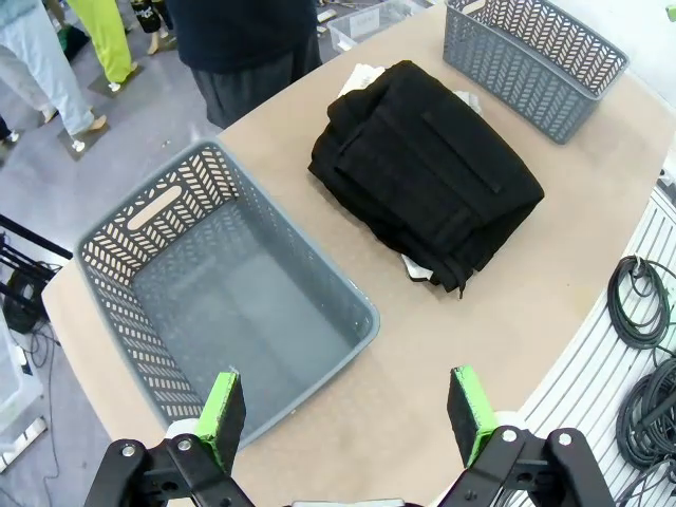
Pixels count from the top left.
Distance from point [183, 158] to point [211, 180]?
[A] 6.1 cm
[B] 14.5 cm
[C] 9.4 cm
A
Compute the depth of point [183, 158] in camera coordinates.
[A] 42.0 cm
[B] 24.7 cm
A
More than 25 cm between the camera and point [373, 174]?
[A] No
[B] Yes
B
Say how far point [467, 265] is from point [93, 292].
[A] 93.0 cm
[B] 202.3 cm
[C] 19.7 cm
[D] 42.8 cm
D
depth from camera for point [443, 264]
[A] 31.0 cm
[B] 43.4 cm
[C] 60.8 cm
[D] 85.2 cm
B
